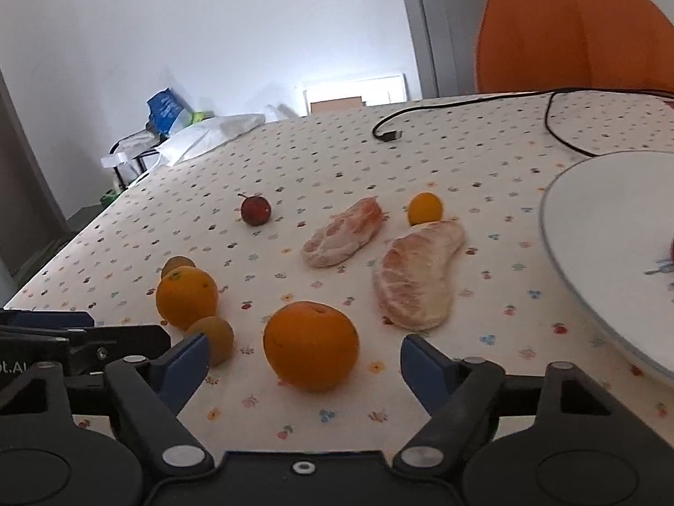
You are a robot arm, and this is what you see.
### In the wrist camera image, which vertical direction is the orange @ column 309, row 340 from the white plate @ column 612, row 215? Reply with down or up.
down

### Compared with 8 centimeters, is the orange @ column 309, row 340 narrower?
yes

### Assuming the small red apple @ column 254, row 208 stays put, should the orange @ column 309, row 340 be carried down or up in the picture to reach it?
up

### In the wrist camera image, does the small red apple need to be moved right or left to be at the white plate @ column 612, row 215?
right

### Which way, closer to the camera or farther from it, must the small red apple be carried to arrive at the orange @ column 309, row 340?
closer

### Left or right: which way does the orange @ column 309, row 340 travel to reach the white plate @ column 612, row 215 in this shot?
right

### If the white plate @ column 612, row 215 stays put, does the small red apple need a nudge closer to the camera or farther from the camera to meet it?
closer

